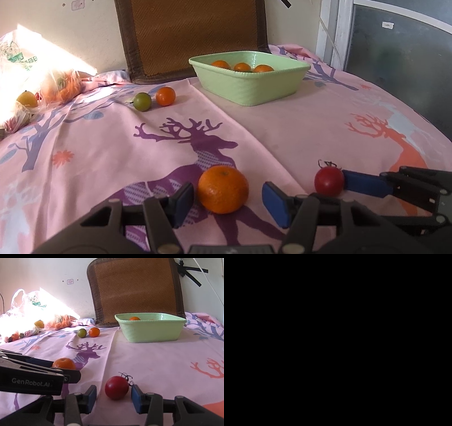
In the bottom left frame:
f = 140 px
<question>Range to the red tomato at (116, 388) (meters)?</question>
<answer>0.146 m.</answer>
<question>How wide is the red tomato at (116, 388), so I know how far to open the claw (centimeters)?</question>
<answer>2.6 cm.</answer>
